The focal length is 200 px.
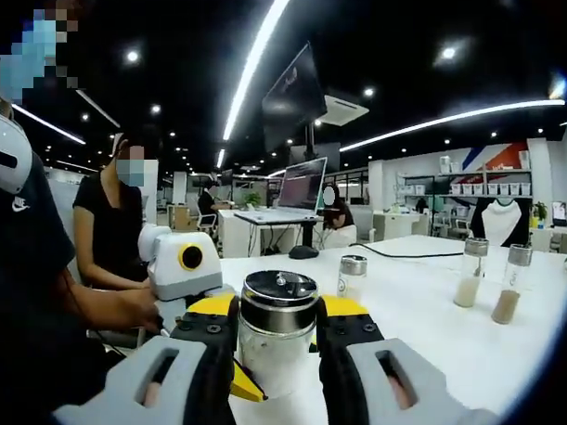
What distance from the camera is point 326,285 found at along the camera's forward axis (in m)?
0.39

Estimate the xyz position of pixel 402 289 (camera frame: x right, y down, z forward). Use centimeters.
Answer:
(24.9, 16.3, 33.3)

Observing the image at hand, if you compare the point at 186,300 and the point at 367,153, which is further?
the point at 367,153

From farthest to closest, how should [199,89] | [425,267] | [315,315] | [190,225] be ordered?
[190,225] → [199,89] → [425,267] → [315,315]

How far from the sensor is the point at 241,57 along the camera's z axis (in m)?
2.04

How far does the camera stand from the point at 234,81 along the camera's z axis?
2628 millimetres

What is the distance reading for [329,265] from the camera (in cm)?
52.3

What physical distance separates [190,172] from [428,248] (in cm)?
659.4

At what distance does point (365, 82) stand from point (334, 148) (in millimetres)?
1659

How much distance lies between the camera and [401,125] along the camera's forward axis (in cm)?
369.1

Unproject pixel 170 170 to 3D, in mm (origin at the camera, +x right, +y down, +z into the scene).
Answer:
(-3817, -1420, 5741)

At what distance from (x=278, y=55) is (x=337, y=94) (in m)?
1.06

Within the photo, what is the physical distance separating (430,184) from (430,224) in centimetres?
98.2

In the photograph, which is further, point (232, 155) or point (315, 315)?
point (232, 155)

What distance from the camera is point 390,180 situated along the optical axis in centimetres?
534.4

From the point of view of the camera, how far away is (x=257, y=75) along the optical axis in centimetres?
251.5

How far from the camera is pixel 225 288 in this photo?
0.20 meters

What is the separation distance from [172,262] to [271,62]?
9.785 feet

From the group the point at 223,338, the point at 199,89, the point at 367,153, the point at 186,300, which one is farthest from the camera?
the point at 367,153

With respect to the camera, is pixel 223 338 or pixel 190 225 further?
pixel 190 225

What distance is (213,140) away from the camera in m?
5.22

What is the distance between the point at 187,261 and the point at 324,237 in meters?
2.08

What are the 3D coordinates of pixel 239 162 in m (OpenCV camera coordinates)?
(-1.315, -1.503, 5.710)
